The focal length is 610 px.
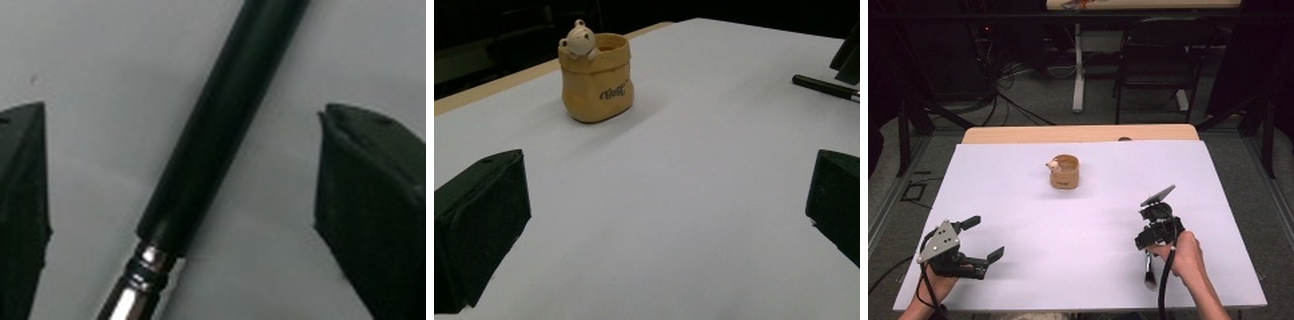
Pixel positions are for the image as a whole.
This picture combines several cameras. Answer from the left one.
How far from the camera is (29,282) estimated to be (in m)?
0.085

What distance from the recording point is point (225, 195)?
13.2cm

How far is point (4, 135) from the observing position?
0.084m

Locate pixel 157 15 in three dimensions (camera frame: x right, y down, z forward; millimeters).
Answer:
(-12, -30, 126)

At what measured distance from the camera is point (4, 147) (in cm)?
8.1

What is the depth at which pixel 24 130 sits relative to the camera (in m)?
0.086

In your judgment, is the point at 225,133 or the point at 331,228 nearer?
the point at 331,228

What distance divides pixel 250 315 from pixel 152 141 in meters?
0.043

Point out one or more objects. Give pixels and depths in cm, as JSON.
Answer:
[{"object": "brush", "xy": [214, 144], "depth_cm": 12.2}]

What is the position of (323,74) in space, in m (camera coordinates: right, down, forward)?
(0.022, -0.018, 0.129)

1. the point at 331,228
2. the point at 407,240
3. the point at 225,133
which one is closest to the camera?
the point at 407,240

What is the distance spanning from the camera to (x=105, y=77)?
5.04 inches

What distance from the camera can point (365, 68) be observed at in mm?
129

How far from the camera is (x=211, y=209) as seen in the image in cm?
13.3

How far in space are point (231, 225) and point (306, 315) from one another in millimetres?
25

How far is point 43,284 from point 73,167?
0.028 m

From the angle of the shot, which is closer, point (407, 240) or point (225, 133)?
point (407, 240)
